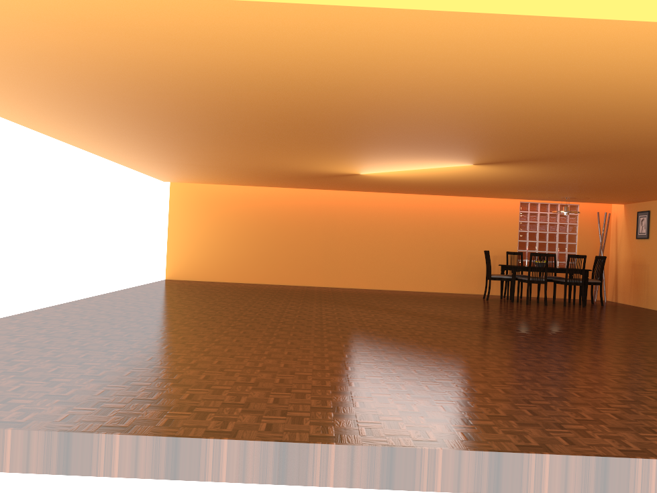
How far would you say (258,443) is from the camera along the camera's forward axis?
2.32 metres

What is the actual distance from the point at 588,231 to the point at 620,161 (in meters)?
5.41

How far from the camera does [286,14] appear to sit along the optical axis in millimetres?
2434

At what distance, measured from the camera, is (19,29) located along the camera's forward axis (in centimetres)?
277

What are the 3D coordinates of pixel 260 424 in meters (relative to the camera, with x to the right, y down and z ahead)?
(-0.29, 0.76, 2.53)

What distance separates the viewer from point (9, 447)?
2.31 metres

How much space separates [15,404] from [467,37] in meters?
2.58

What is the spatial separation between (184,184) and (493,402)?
8.54 metres

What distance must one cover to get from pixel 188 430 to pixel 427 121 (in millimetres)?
2878

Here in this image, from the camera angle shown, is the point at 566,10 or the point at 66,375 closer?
the point at 566,10

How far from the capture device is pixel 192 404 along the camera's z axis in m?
2.78

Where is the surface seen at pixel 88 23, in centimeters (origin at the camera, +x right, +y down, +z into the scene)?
(-107, -100, 265)

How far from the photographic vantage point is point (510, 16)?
2349 millimetres

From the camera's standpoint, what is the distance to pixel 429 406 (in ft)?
9.69

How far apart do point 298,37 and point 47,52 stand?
140 cm

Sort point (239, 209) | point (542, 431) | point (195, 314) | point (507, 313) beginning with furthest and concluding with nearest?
point (239, 209)
point (507, 313)
point (195, 314)
point (542, 431)

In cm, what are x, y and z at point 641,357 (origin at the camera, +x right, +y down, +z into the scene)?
(250, 88, 477)

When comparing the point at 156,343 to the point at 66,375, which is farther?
the point at 156,343

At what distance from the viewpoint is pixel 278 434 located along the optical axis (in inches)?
95.1

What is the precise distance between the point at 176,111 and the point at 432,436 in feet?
10.1

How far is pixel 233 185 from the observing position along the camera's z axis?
10.7 metres

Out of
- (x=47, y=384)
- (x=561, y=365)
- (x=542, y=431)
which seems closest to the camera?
(x=542, y=431)

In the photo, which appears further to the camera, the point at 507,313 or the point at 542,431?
the point at 507,313
